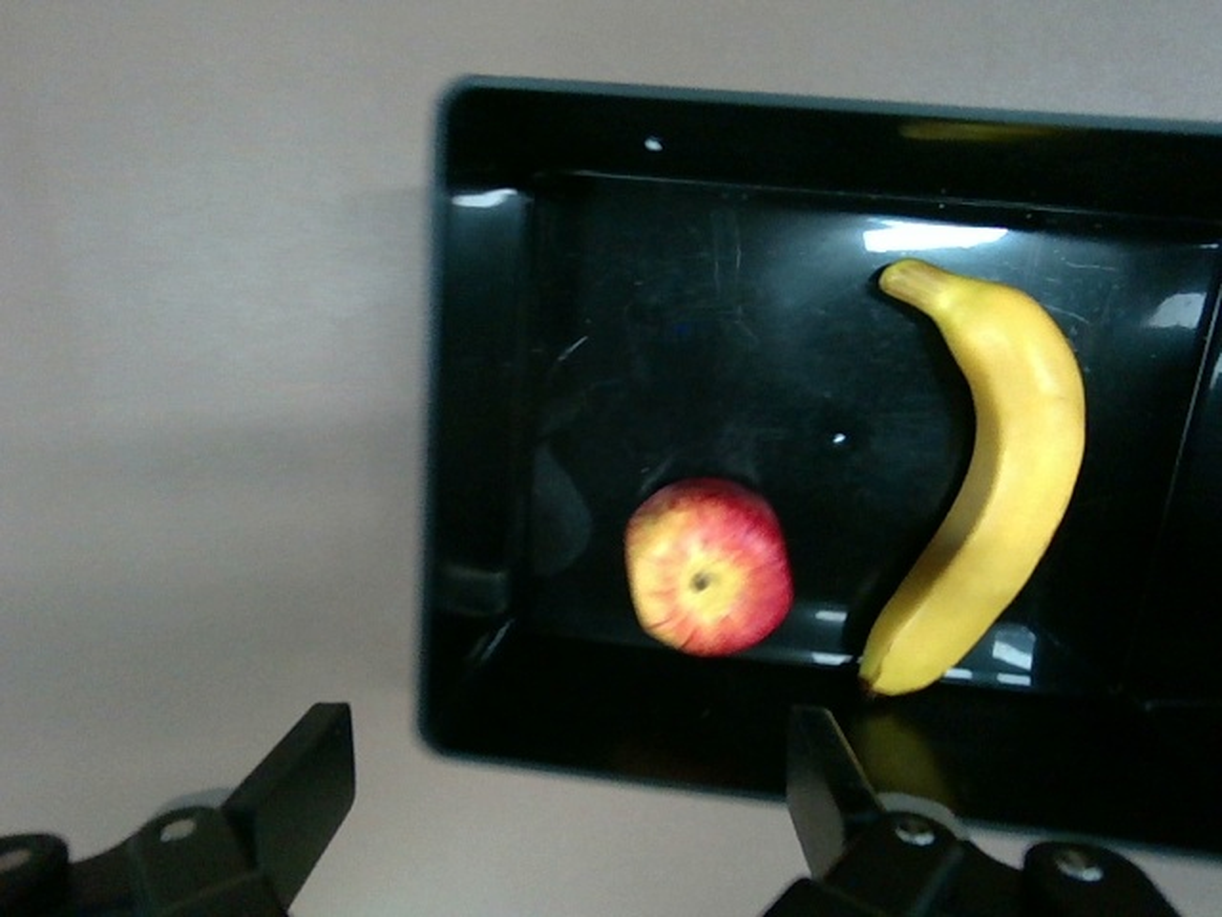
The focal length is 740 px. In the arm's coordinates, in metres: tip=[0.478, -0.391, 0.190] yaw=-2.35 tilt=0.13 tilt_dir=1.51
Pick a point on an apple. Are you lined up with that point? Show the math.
Apple: pixel (709, 566)
Spot straight below the gripper: (625, 560)
Offset right in the image ≈ 0.035 m
Offset up in the image ≈ -0.001 m
Image right, in the arm's axes = (cos(yaw), sin(yaw)) = (cos(-2.35), sin(-2.35)) = (-0.703, -0.711)
Image up, in the arm's axes = (-sin(yaw), cos(yaw)) = (0.711, -0.703)
Move = offset right × image right + offset up × image up = 0.035 × (-0.703, -0.711) + (-0.001) × (0.711, -0.703) = (-0.025, -0.024) m
New position = tip + move = (0.478, -0.391) + (-0.025, -0.024) = (0.453, -0.415) m
Distance to move = √((-0.025)² + (-0.024)²) = 0.035 m
Lined up (within 0.02 m)? 0.035 ≥ 0.02, so no
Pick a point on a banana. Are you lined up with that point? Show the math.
Banana: pixel (993, 497)
Spot straight below the gripper: (625, 560)
Offset right in the image ≈ 0.151 m
Offset up in the image ≈ 0.021 m
Image right, in the arm's axes = (cos(yaw), sin(yaw)) = (cos(-2.35), sin(-2.35)) = (-0.703, -0.711)
Image up, in the arm's axes = (-sin(yaw), cos(yaw)) = (0.711, -0.703)
Move = offset right × image right + offset up × image up = 0.151 × (-0.703, -0.711) + 0.021 × (0.711, -0.703) = (-0.091, -0.122) m
New position = tip + move = (0.478, -0.391) + (-0.091, -0.122) = (0.387, -0.513) m
Distance to move = √((-0.091)² + (-0.122)²) = 0.152 m
Lined up (within 0.02 m)? 0.152 ≥ 0.02, so no
